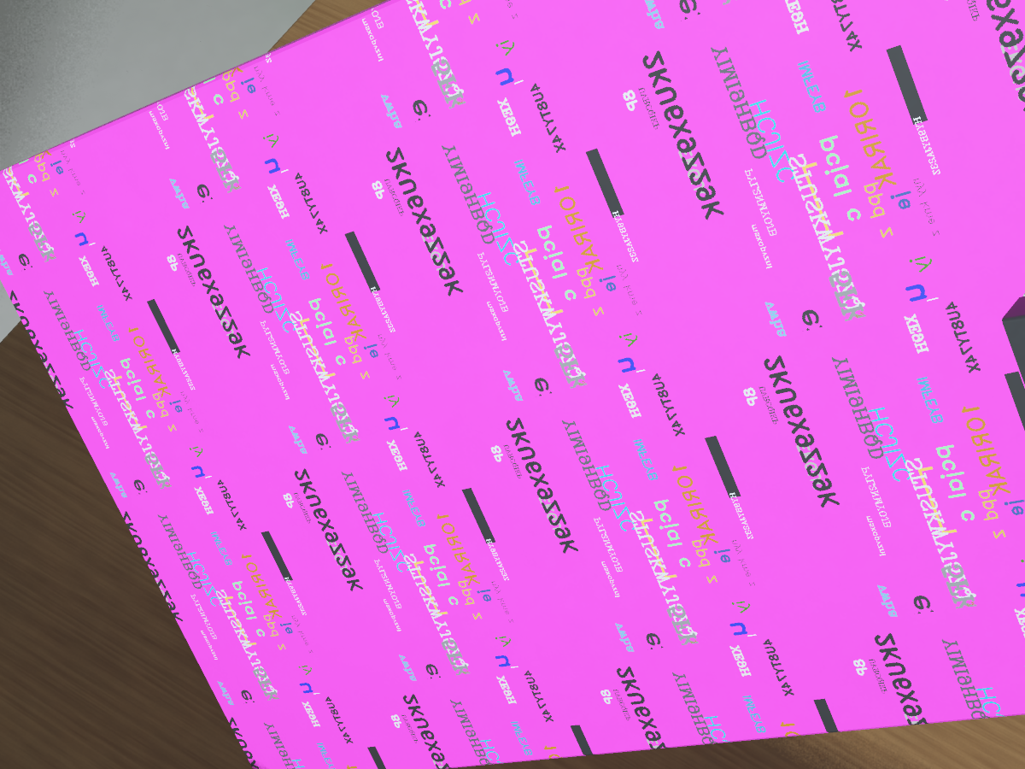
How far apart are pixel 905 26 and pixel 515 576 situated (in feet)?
0.538

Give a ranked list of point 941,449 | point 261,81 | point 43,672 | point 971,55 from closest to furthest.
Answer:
1. point 971,55
2. point 941,449
3. point 261,81
4. point 43,672

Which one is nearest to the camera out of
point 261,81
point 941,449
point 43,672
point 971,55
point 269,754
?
point 971,55

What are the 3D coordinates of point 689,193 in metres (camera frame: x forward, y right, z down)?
(0.338, 0.036, -0.038)

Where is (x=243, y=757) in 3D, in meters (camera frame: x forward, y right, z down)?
(0.625, -0.100, 0.139)

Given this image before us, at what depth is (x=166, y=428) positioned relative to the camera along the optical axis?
43.6 centimetres

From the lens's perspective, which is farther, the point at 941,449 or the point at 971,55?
the point at 941,449

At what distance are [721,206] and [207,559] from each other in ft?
0.614

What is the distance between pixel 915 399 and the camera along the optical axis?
1.095 ft

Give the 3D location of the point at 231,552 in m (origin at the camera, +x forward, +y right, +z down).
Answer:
(0.444, -0.074, 0.044)

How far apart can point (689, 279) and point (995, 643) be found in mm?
99

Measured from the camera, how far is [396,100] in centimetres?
36.1

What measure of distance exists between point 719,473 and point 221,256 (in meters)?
0.131

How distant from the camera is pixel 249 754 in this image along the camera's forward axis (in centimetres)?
47.6

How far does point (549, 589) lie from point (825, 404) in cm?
9.0

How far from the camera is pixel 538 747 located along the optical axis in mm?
422

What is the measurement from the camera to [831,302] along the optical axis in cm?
33.3

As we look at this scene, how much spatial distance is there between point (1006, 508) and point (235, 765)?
37.1cm

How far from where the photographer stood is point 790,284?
0.336m

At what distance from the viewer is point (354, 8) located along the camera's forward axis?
0.823 m

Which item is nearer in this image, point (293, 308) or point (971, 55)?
point (971, 55)

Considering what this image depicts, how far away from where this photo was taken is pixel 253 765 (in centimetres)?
47.7
